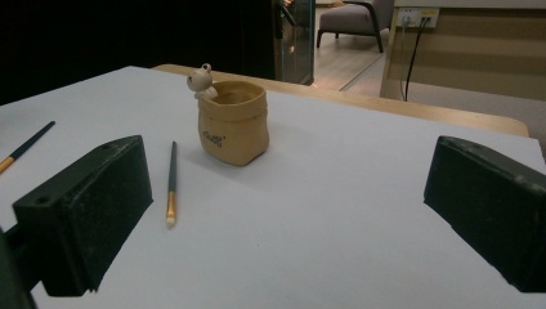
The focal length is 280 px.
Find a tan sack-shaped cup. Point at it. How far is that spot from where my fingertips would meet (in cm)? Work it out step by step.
Where the fingertips would meet: at (294, 170), depth ~ 11.2 cm
Tan sack-shaped cup: at (232, 122), depth ~ 28.8 cm
Ahead = object depth - fingertip depth = 28.8 - 11.2 = 17.6 cm
Right of the fingertips ~ -4.9 cm
Down from the fingertips ~ -3.9 cm
Straight-line distance = sqrt(ahead**2 + right**2 + down**2) = sqrt(17.6**2 + (-4.9)**2 + (-3.9)**2) = 18.7 cm
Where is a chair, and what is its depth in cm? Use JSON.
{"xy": [350, 16], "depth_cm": 301.7}
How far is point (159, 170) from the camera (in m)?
0.324
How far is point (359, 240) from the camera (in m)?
0.225
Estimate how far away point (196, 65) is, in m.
1.667
